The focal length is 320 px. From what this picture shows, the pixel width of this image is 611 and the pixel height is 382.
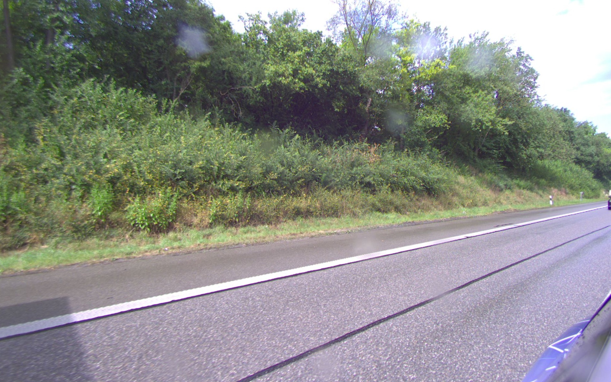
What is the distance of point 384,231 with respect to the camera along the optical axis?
11604 millimetres

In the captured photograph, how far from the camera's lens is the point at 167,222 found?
10.3 m

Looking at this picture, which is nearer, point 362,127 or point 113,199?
point 113,199

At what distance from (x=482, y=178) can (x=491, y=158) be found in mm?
9960

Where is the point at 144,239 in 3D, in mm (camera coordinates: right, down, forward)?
(-4785, 1368, 9480)

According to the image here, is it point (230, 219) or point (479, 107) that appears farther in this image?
point (479, 107)

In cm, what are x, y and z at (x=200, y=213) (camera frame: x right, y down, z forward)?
(-363, 75, 1110)

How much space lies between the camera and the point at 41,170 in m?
9.26

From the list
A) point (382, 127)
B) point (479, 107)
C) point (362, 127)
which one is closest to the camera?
point (362, 127)

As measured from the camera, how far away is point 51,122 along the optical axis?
10736 mm

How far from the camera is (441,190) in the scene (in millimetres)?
24217

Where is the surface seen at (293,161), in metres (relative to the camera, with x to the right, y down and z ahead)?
(-0.59, -1.33, 15.03)

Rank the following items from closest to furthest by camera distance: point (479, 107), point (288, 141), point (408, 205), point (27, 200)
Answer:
point (27, 200), point (288, 141), point (408, 205), point (479, 107)

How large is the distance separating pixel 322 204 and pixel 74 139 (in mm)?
9748

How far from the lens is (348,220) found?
1521 centimetres

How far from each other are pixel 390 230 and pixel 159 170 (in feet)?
27.3

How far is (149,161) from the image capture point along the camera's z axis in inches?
444

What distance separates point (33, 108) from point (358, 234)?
38.6ft

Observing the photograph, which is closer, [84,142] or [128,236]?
[128,236]

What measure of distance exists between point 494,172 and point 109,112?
36.6 metres

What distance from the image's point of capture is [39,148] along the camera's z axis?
9.69m

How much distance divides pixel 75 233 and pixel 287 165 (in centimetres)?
844

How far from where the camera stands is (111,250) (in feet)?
24.7
